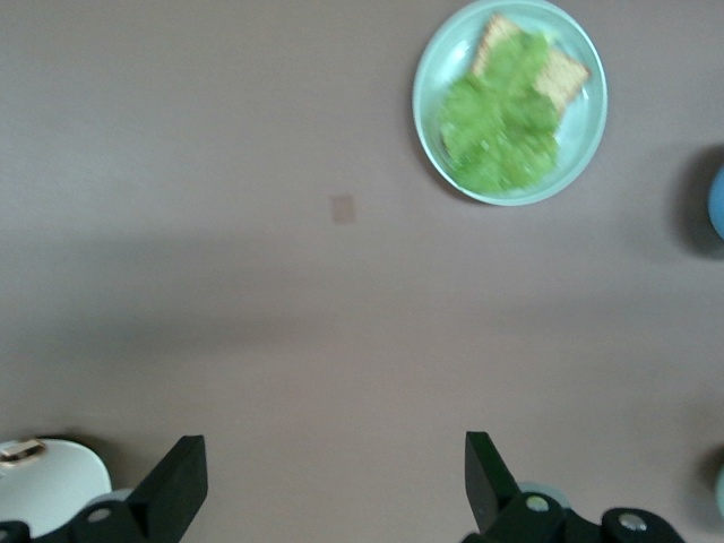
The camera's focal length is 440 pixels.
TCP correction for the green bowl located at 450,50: 9.6 cm right; 26.6 cm up
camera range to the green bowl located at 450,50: 44.2 cm
